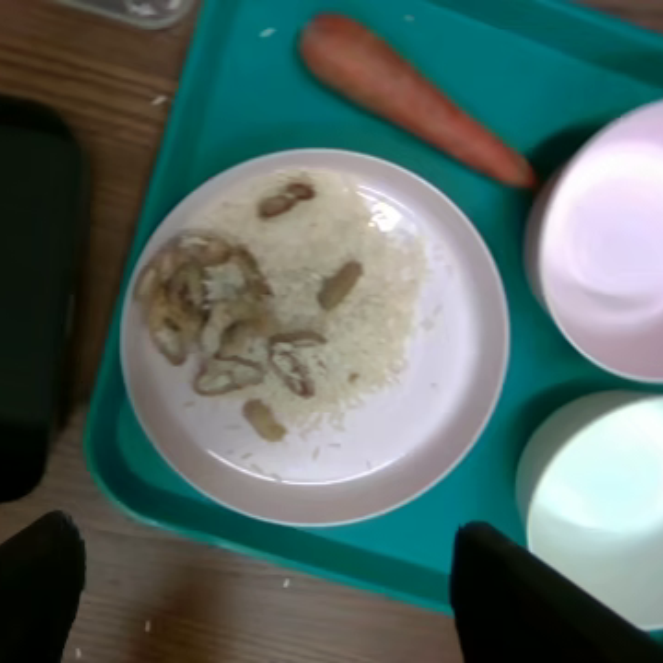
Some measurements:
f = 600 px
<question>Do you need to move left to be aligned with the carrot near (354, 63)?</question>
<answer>no</answer>
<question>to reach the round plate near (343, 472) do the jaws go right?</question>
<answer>yes</answer>
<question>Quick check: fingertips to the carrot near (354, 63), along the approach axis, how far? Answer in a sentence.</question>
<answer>The along-axis distance from the fingertips to the carrot near (354, 63) works out to 21.1 cm.</answer>
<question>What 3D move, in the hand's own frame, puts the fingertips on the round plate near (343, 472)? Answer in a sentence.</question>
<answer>The fingertips will meet the round plate near (343, 472) after a gripper-frame move of 4.0 cm right, 13.4 cm down and 18.3 cm forward.</answer>
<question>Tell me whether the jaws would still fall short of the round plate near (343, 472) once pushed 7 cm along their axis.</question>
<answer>yes</answer>
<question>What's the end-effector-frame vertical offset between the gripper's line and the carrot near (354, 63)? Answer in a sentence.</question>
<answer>Viewed through the wrist-mounted camera, the carrot near (354, 63) is displaced vertically from the gripper's boresight by 6.3 cm up.</answer>
